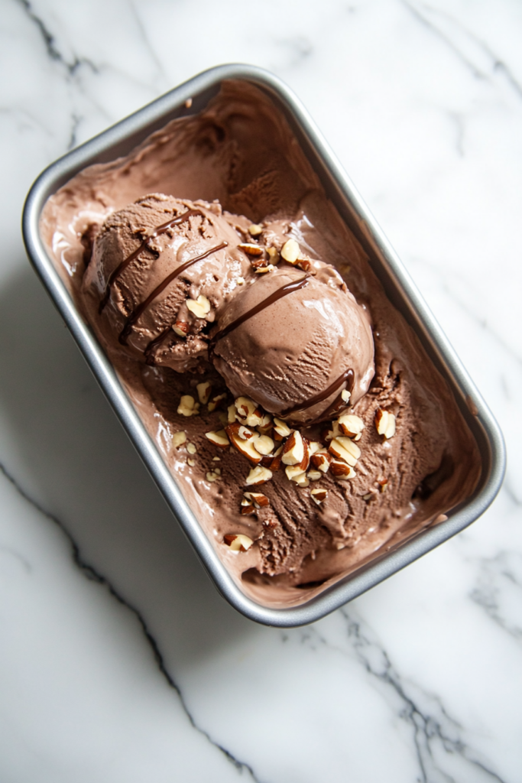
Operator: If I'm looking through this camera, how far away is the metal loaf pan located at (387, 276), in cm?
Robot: The depth is 26.1 cm.
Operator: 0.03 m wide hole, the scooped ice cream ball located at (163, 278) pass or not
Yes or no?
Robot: no
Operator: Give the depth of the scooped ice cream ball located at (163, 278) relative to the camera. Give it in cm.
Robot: It's 24.7 cm away.
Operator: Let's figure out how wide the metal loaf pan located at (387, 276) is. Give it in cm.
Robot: Best guess: 13.2 cm.
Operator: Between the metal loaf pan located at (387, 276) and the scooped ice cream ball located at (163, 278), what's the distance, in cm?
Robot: Looks like 9.2 cm.
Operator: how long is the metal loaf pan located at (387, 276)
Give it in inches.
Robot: Roughly 8.5 in.
